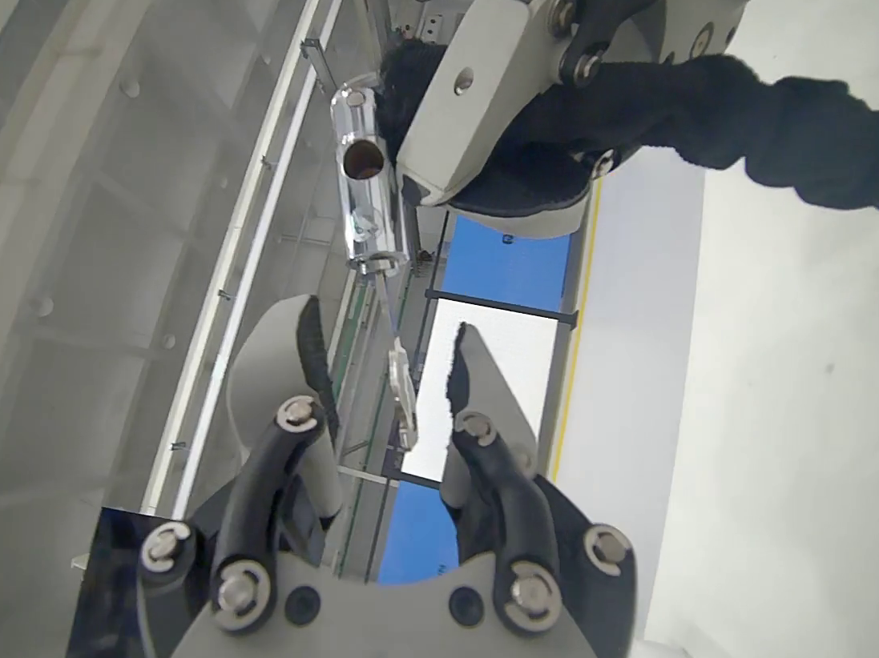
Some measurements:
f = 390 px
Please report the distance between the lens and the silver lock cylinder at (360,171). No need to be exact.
11 centimetres.
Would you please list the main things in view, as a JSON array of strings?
["open two-finger gripper", "second grey and black gripper", "shiny silver metal part", "thin key-like metal piece", "black sleeved cable", "blue and white panels", "yellow line"]
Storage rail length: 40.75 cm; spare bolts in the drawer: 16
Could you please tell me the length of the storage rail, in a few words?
It is 40.75 cm.
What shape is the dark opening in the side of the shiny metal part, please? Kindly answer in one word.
Round
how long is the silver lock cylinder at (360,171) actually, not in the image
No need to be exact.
6 centimetres.
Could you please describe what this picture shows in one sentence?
A robot gripper with two open fingers points towards a shiny silver metal part with a key-like piece sticking out of it, which is held by another grey and black gripper.
